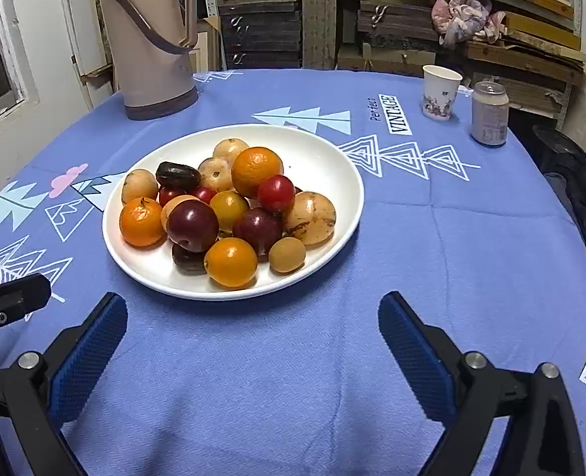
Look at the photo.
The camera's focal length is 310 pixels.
Checking: how far is the tall beige thermos located at (151, 25) from my camera right now? Answer: It's 38.7 centimeters away.
How far back from the lens is the paper cup located at (439, 93)? Answer: It's roughly 43.5 centimeters from the lens.
The white plate located at (326, 161) and the tall beige thermos located at (151, 25): distance? Answer: Looks like 38.4 centimeters.
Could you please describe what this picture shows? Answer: A white oval dish filled with round fruits or vegetables in orange, tan, red and dark purple sits on a blue-covered table, with a cup, a small jar-like container and a tall beige vessel behind it and black gripper fingers in the foreground.
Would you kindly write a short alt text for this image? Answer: A white dish of colorful round produce on a blue tabletop, with gripper fingers in front.
